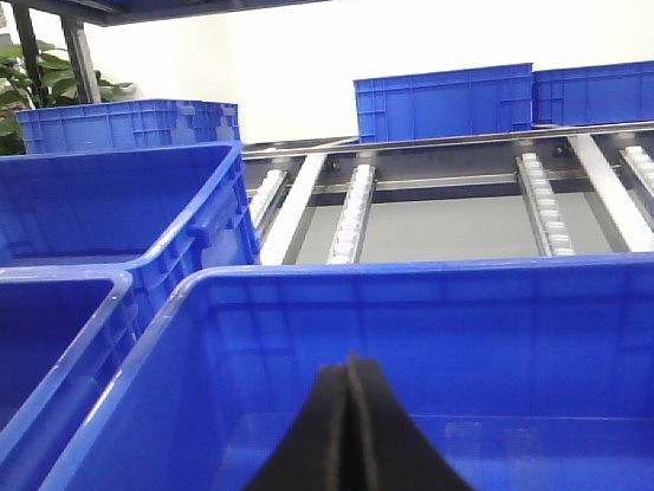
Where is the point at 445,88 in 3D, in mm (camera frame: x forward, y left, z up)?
(1417, -288, 383)

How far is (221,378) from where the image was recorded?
0.522 m

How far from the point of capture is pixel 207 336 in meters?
0.499

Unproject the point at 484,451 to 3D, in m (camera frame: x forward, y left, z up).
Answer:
(0.489, -0.132, -0.173)

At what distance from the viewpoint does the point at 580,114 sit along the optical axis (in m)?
1.686

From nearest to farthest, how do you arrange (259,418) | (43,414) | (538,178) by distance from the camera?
(43,414), (259,418), (538,178)

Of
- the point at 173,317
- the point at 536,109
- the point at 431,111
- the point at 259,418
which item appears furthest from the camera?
the point at 536,109

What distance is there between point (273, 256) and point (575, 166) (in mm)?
588

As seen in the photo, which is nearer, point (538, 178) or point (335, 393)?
point (335, 393)

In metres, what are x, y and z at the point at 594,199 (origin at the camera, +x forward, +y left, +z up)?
(0.905, -0.416, 0.072)

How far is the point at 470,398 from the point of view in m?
0.509

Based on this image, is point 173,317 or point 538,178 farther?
point 538,178

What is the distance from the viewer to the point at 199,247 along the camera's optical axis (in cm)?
62.3

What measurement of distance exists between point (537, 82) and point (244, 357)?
1.471 meters

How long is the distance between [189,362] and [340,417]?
39.8cm

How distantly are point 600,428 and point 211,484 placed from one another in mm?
331

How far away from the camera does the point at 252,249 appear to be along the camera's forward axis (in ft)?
2.619

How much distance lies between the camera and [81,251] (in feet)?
2.964

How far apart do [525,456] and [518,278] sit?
0.154 meters

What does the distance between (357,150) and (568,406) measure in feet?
2.381

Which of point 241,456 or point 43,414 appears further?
point 241,456

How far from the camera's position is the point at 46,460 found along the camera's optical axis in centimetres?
37.0

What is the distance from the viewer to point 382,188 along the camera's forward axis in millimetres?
1125
